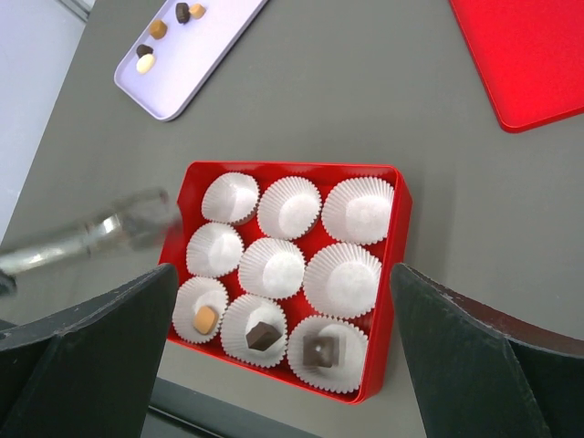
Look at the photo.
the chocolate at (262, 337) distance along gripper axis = 0.06 m
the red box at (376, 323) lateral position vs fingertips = Right by 0.07 m
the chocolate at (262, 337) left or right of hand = Left
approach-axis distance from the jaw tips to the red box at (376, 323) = 0.04 m
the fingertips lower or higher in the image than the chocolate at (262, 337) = Higher
